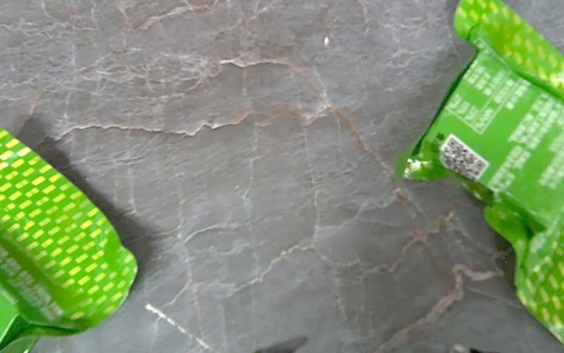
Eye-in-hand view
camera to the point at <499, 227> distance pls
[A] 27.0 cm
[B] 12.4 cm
[B]
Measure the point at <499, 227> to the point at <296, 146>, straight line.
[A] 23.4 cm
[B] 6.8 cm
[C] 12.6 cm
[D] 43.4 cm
[B]
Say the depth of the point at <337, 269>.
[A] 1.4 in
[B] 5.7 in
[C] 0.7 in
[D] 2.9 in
[B]
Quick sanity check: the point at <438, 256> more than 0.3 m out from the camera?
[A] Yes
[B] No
[B]
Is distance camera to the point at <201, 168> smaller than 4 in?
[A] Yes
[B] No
[B]
